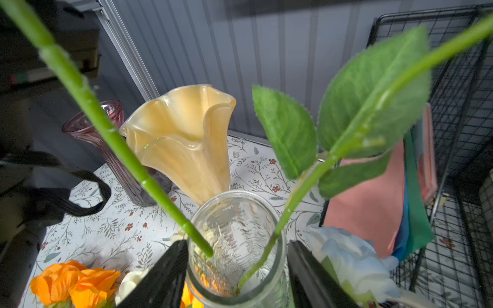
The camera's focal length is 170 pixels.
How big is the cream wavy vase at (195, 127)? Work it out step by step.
Real size ≈ 11.6 cm
Edge pixels: (163, 173), (222, 92)
Size in pixels = √((222 − 163)² + (173 − 92)²) = 100 px
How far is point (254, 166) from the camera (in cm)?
43.2
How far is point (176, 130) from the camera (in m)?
0.274
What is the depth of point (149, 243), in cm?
34.7
